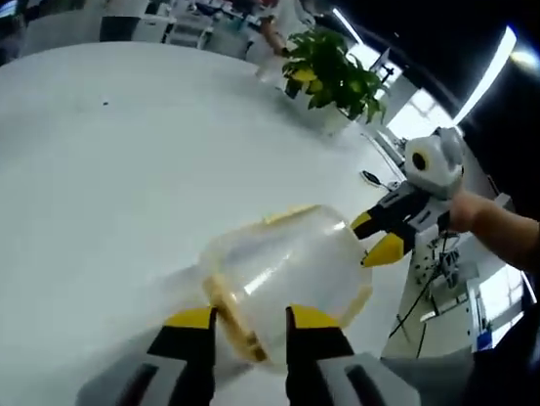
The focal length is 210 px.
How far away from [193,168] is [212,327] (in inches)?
8.75

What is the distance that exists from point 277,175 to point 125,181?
0.800 ft

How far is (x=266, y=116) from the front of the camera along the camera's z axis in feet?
1.67

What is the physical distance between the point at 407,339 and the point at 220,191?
2.64 meters

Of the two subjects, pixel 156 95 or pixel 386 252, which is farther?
pixel 156 95

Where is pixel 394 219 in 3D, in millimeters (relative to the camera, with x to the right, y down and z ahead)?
(168, 20, 242)

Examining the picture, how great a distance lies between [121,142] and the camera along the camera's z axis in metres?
0.22

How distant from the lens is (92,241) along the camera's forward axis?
0.14m

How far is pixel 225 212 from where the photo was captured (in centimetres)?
24.6

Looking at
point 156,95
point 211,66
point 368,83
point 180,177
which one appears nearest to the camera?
point 180,177

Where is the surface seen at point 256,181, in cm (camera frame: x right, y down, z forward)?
(-2.1, -3.3, 31.5)

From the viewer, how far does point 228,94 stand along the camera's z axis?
19.45 inches

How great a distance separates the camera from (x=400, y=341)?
150.3 cm

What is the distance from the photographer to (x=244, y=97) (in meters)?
0.54

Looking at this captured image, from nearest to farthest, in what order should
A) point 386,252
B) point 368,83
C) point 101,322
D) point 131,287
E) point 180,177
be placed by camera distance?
point 101,322 < point 131,287 < point 386,252 < point 180,177 < point 368,83

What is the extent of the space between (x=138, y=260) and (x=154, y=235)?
0.03 meters

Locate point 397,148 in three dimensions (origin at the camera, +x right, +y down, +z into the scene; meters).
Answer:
(2.700, -1.161, 3.623)

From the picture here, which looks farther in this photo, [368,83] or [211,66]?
[211,66]

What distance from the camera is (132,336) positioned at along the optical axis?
0.11 m

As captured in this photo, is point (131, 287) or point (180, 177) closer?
point (131, 287)

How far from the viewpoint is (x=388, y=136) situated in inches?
167.29

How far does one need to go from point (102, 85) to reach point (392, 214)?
565 mm

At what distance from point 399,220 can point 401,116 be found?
5.56 metres
